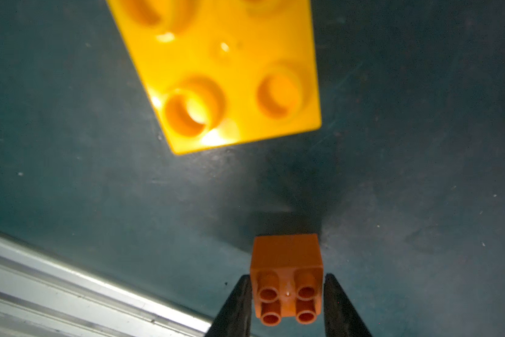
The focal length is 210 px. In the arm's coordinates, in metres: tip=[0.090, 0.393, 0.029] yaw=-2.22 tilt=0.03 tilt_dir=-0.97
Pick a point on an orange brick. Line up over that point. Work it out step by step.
Orange brick: pixel (286, 254)
Spot straight below the gripper: (282, 288)
Gap right in the picture ≈ 0.002 m
Gap up in the picture ≈ 0.016 m
Picture right, in the arm's axes = (cos(yaw), sin(yaw)) = (cos(-2.22), sin(-2.22)) = (-0.605, -0.797)
Picture up, in the arm's axes = (-sin(yaw), cos(yaw)) = (0.797, -0.605)
Move = gap right × picture right + gap up × picture up = 0.002 × (-0.605, -0.797) + 0.016 × (0.797, -0.605) = (0.012, -0.011) m
Target = tip + move = (0.090, 0.393) + (0.012, -0.011) = (0.102, 0.382) m
Distance to move = √(0.012² + (-0.011)²) = 0.016 m
Lined up before the move (within 0.02 m)? 0.016 < 0.02, so yes
